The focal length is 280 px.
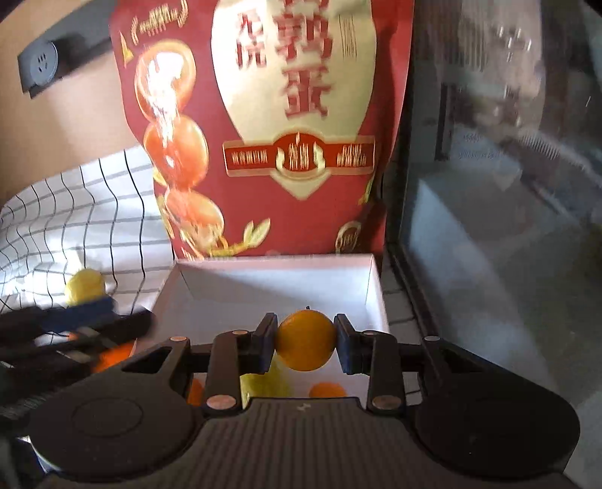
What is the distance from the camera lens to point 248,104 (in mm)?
182

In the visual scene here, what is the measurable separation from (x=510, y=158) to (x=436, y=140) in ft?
0.278

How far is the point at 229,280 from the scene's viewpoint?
26.5 cm

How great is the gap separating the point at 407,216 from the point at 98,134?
0.406 metres

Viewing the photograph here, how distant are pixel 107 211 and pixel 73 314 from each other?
0.263 metres

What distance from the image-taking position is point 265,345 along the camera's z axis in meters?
0.099

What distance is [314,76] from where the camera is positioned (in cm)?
16.7

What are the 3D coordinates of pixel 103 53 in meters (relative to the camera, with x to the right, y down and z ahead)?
(-0.246, -0.245, 0.210)

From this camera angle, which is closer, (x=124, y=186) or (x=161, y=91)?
(x=161, y=91)

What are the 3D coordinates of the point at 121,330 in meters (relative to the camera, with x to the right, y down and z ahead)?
(-0.102, 0.043, 0.129)

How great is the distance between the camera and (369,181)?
21.2cm

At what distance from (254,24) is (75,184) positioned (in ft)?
1.189

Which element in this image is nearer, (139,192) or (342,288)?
(342,288)

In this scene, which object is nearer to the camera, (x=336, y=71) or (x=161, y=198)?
(x=336, y=71)

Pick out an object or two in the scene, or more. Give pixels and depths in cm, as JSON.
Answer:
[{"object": "orange fruit", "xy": [326, 389], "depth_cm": 19.6}, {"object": "small yellow-orange fruit", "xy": [306, 345], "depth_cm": 11.0}]

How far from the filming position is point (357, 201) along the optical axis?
0.221 meters

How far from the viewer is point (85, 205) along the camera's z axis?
33.8cm

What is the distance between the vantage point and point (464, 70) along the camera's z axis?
0.173m
